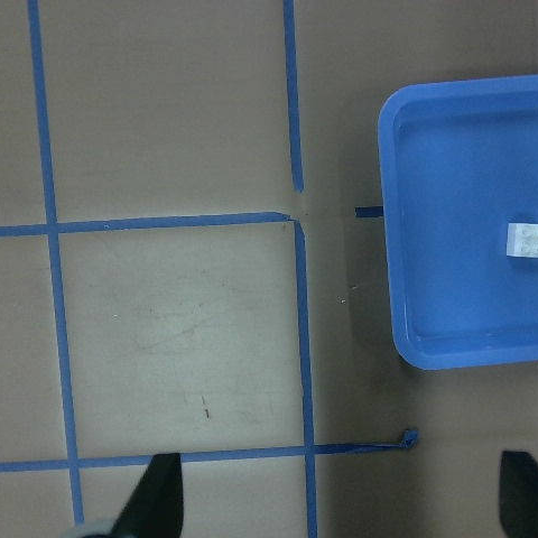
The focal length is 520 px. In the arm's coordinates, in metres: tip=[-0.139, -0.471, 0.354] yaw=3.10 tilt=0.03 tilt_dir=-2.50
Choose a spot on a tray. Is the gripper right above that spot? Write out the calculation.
Tray: pixel (481, 156)
Going straight down, the gripper lands at: (308, 296)
Error right in the picture ~ 0.171 m
Error up in the picture ~ 0.138 m
Picture right, in the arm's axes = (cos(yaw), sin(yaw)) = (cos(3.10), sin(3.10)) = (-0.999, 0.042)
Picture up, in the arm's axes = (-sin(yaw), cos(yaw)) = (-0.042, -0.999)
Move = error right * picture right + error up * picture up = 0.171 * (-0.999, 0.042) + 0.138 * (-0.042, -0.999) = (-0.177, -0.131) m
New position = tip + move = (-0.139, -0.471) + (-0.177, -0.131) = (-0.316, -0.602) m
Length of the move = sqrt((-0.177)**2 + (-0.131)**2) = 0.220 m
Lined up (within 0.02 m)? 0.220 >= 0.02, so no
